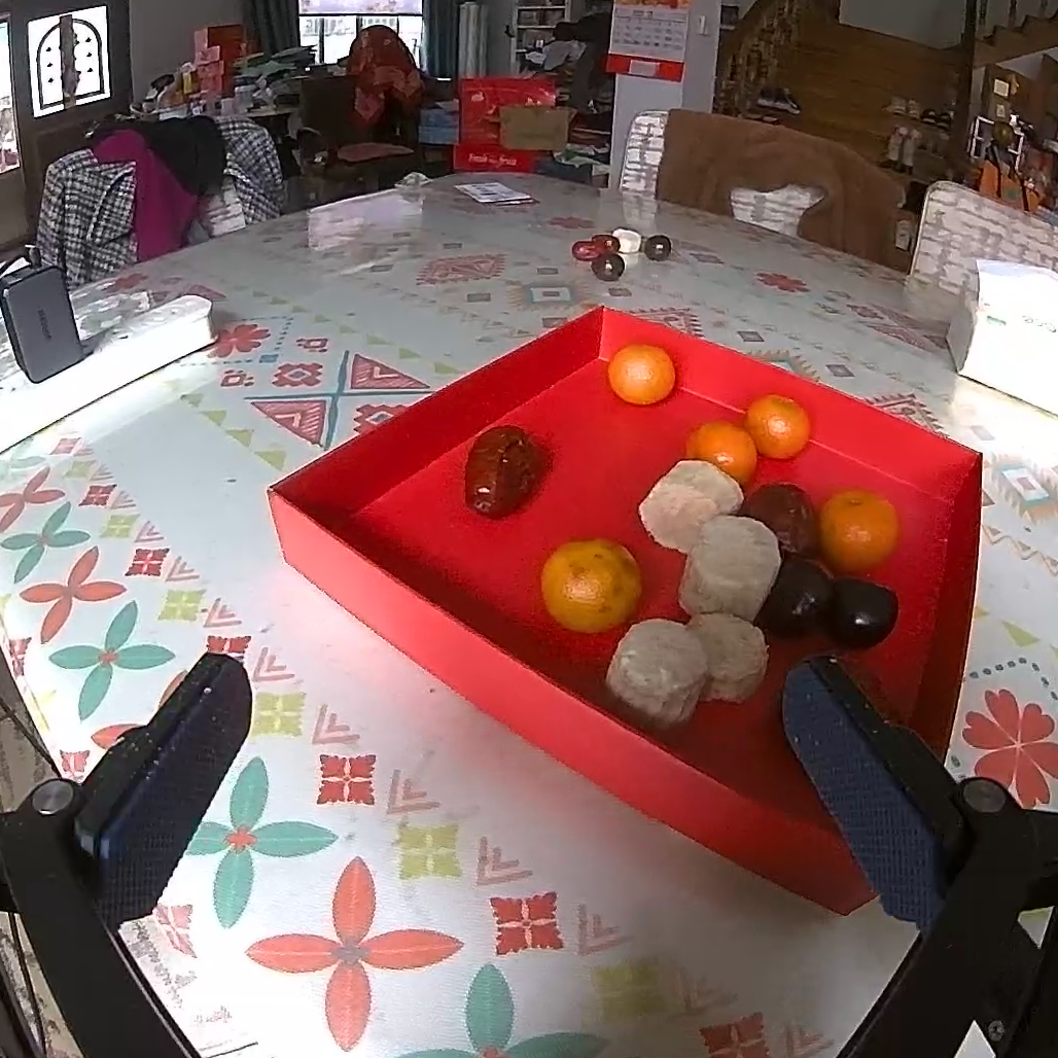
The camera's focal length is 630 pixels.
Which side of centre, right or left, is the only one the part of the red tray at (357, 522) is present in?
left

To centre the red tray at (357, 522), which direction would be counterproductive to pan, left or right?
right

